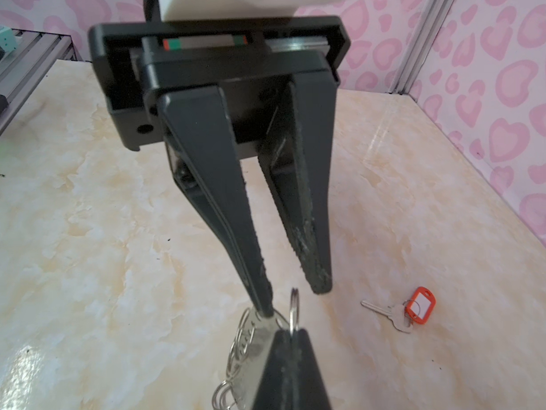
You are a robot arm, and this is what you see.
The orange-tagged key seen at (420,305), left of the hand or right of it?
Right.
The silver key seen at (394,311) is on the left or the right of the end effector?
Right.
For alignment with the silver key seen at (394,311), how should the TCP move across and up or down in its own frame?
Right 10.9 centimetres / down 16.4 centimetres.
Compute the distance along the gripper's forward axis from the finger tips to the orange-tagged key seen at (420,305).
Approximately 15.9 centimetres.
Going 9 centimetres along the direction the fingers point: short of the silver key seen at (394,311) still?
Yes.
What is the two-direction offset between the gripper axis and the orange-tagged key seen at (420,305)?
Right 14.0 centimetres / down 16.6 centimetres.
